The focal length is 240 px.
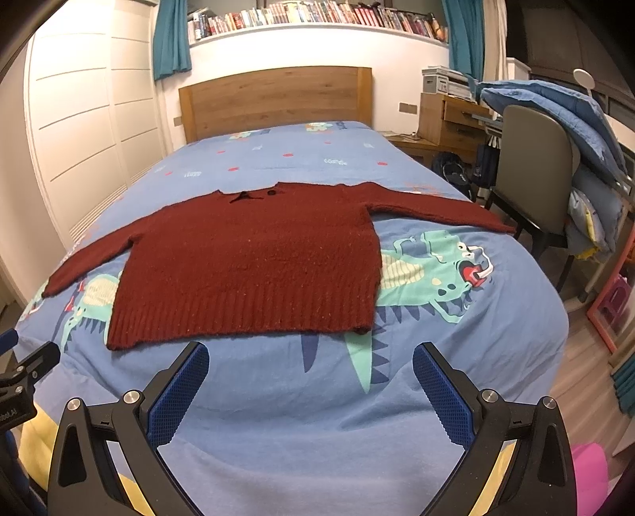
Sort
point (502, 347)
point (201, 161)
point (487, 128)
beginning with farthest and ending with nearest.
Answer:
point (487, 128), point (201, 161), point (502, 347)

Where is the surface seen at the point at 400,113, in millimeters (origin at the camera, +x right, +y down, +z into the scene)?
(759, -1363, 1713)

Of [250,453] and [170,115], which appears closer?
[250,453]

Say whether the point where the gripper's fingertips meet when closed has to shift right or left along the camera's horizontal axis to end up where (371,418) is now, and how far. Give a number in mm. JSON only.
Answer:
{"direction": "right", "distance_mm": 62}

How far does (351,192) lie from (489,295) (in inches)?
15.13

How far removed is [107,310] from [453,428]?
0.510 meters

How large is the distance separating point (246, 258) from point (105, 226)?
642 millimetres

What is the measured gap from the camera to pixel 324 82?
1.503m

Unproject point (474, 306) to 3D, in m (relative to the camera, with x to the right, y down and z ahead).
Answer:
(0.235, 0.051, 0.298)

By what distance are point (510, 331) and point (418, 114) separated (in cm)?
215.3

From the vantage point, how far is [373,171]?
753 millimetres

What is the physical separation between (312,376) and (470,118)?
2035mm

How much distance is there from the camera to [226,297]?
334 mm

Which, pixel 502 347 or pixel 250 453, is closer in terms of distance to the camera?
pixel 250 453

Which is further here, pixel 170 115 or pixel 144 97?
pixel 170 115

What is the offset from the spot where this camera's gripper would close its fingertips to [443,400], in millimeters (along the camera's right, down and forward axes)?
(48, 12, -57)

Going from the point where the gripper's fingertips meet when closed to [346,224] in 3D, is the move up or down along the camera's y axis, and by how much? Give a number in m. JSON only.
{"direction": "up", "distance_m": 0.124}

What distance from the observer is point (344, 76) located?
4.807 feet

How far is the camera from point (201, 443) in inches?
7.81

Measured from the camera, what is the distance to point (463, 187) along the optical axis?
1.500 m

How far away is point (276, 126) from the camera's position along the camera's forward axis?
5.627 ft

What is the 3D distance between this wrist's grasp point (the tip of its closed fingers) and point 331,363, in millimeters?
163

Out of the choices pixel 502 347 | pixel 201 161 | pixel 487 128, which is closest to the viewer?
pixel 502 347

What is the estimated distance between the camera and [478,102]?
1319mm

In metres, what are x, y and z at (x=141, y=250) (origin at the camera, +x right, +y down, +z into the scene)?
(-0.363, -0.043, 0.426)

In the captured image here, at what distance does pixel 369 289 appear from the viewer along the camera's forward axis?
1.067ft

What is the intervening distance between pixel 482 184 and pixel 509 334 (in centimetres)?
170.2
